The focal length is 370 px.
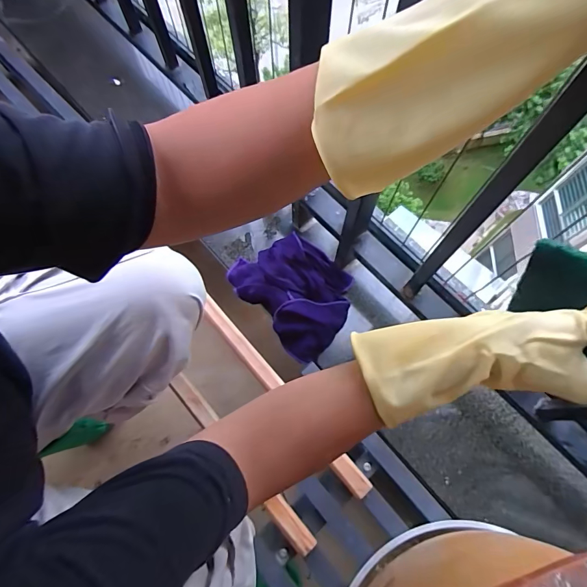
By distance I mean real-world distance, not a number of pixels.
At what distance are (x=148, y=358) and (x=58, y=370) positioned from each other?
9.6 cm

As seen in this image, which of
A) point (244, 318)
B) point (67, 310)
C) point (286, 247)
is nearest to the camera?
point (67, 310)

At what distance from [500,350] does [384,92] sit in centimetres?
21.5

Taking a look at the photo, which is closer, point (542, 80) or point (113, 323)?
point (542, 80)

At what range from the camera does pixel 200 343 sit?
2.662ft

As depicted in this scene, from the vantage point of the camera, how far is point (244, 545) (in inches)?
18.09

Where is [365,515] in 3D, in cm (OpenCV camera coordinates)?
(10.2, 31.6, 52.5)

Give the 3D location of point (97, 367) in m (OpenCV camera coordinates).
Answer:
(-0.221, 0.083, 0.417)

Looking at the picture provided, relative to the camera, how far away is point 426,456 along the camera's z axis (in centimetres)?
58.5

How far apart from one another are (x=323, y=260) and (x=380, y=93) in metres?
0.498

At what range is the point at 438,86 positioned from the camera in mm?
182

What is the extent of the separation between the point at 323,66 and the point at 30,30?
1.042 metres

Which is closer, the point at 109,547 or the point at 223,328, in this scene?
the point at 109,547

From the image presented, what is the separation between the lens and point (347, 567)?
1.652ft

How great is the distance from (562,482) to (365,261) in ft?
1.476

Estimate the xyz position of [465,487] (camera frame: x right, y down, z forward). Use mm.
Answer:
(265, 299, 569)

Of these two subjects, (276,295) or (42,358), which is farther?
(276,295)

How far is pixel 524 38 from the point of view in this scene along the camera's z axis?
16.5 centimetres

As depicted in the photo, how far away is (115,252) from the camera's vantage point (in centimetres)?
27.6

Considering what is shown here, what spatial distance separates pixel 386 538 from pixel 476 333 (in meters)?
0.360

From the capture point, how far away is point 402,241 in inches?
26.60

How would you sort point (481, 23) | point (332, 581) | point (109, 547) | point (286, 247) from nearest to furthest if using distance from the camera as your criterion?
point (481, 23), point (109, 547), point (332, 581), point (286, 247)

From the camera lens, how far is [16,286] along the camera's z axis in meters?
0.433
